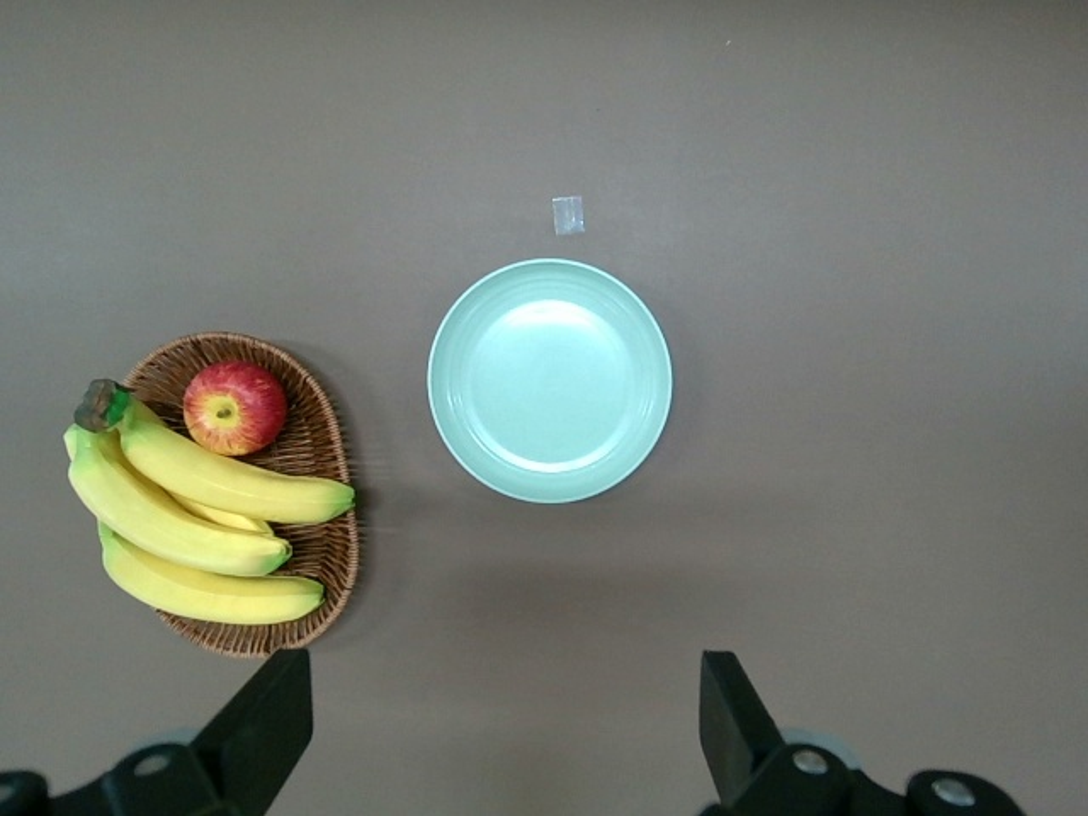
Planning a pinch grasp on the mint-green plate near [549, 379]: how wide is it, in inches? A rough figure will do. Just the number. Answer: 8
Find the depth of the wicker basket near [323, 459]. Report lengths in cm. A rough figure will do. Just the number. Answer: 56
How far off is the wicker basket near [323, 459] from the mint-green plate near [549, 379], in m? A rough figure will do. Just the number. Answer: 0.20
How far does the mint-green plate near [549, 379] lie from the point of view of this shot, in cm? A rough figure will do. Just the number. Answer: 55
